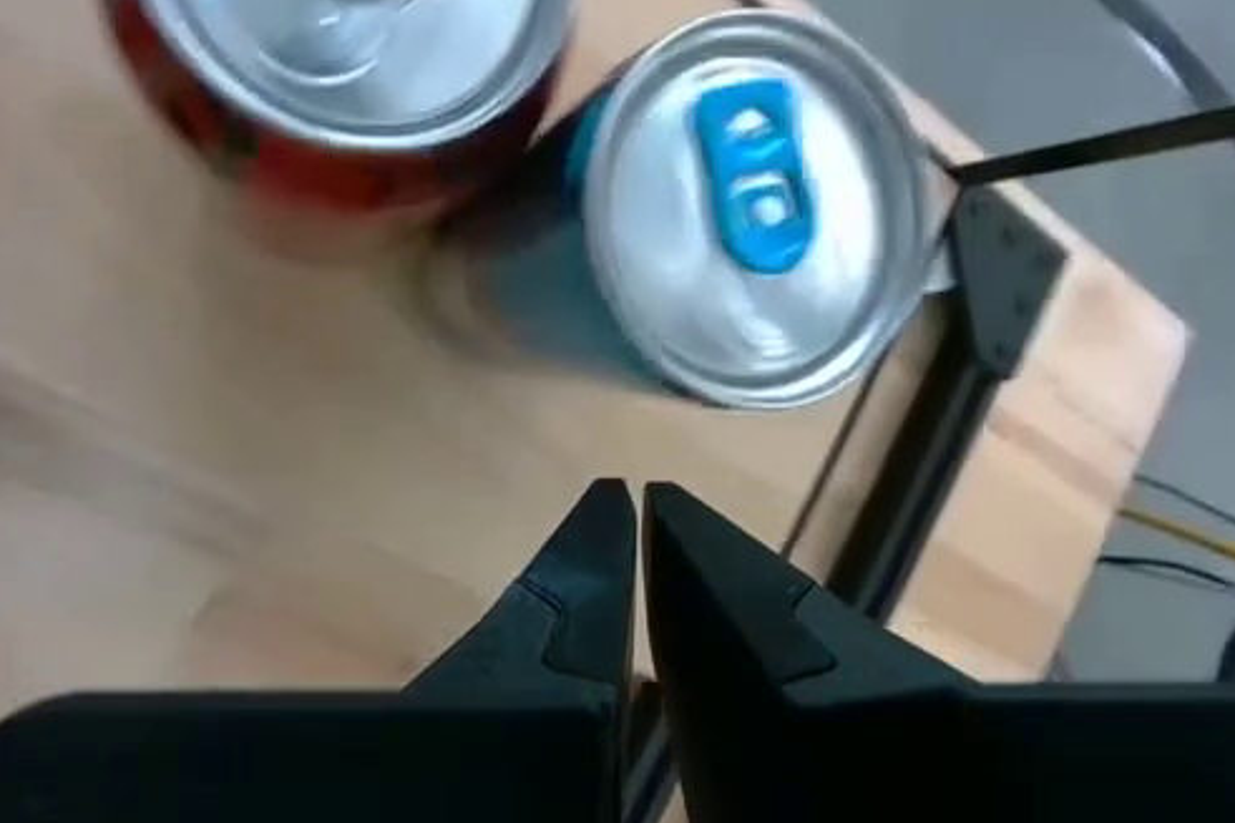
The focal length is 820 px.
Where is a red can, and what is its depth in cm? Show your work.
Pixel: (343, 59)
Edges: (134, 75), (554, 75)
Size in the image = 554 − 134 = 420 px
Actual size ≈ 5.5 cm
Depth = focal length × actual size / size in the image = 820 × 5.5 / 420 = 10.7 cm
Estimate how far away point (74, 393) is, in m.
0.20
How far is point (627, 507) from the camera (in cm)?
9.4
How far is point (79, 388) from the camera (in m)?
0.20
